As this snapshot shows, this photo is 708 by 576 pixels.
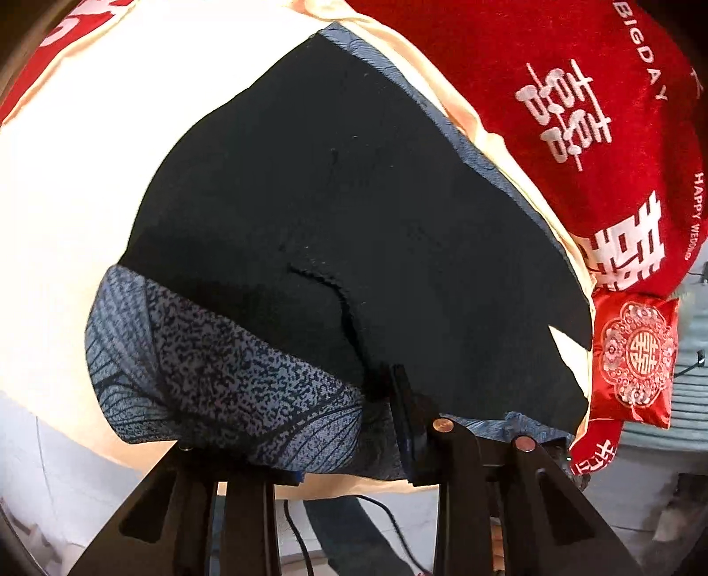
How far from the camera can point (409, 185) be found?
7.45 inches

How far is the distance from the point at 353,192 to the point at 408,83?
0.624ft

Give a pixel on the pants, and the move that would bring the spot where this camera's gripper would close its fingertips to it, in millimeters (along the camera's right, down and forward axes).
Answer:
[345, 213], offset (-5, -85, 20)

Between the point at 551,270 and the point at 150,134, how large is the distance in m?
0.514

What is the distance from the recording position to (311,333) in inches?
5.28

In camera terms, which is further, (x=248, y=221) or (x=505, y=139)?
(x=505, y=139)

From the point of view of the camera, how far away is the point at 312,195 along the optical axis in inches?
5.45

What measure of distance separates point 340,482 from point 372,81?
0.335 metres

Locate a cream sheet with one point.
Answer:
(88, 185)

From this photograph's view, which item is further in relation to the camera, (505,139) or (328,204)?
(505,139)

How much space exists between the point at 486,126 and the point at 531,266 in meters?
0.225

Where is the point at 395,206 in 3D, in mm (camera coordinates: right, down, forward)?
(28, -66, 177)

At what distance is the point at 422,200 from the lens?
0.196m

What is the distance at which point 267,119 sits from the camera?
0.418 ft

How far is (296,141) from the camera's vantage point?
136 mm

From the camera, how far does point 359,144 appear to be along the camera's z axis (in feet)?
0.535

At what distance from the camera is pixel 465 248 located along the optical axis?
0.739 ft

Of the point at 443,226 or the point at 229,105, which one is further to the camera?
the point at 443,226

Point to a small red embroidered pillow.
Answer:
(633, 360)

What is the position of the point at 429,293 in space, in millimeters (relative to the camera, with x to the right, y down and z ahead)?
(54, -6, 190)
